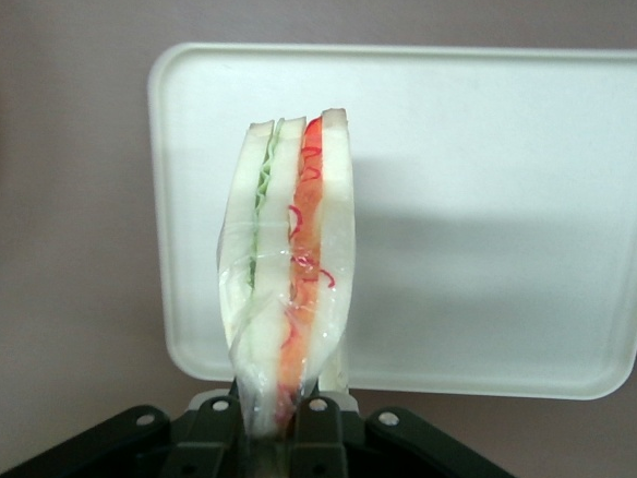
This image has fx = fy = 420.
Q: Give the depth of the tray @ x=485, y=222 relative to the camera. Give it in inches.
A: Depth: 12.7 in.
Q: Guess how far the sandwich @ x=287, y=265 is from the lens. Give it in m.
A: 0.152 m, roughly.
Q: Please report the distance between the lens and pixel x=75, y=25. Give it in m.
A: Somewhere near 0.302 m.
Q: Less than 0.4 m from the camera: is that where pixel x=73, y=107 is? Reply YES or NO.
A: YES
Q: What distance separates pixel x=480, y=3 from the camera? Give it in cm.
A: 28.5 cm.
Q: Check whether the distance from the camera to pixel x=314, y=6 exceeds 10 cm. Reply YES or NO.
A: YES
